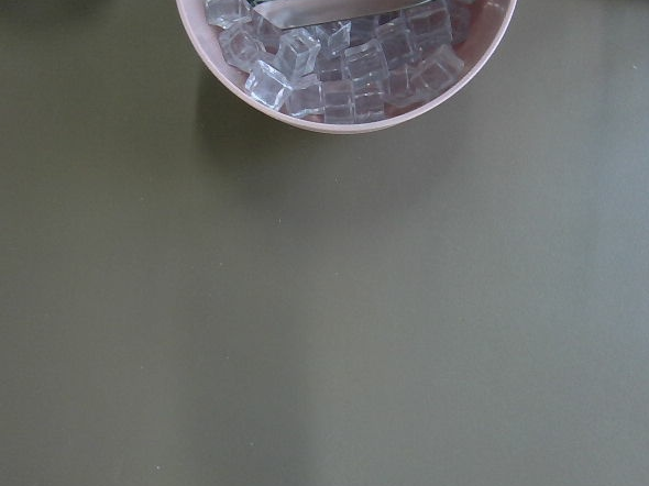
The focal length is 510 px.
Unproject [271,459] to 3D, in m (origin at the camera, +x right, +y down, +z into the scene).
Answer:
(-0.039, 0.157, 0.372)

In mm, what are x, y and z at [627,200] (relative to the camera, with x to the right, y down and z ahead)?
(223, -31, 376)

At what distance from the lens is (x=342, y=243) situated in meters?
0.376

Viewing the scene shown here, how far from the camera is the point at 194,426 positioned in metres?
0.373

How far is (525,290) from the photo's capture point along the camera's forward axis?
37.4 centimetres

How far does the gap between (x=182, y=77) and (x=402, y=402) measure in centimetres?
29.2

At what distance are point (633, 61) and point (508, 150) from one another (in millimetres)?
115

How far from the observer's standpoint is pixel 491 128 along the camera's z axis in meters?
0.378

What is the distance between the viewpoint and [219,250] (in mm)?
377

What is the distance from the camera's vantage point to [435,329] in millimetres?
374

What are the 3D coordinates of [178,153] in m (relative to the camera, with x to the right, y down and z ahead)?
(-0.109, -0.067, 0.379)

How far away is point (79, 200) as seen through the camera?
0.378 m

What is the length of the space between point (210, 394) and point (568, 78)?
0.353 metres

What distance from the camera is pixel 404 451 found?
1.218 ft

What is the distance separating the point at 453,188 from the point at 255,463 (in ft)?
0.813

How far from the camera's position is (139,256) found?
0.377m

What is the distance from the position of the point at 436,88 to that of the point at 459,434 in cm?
24.3

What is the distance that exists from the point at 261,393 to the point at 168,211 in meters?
0.150
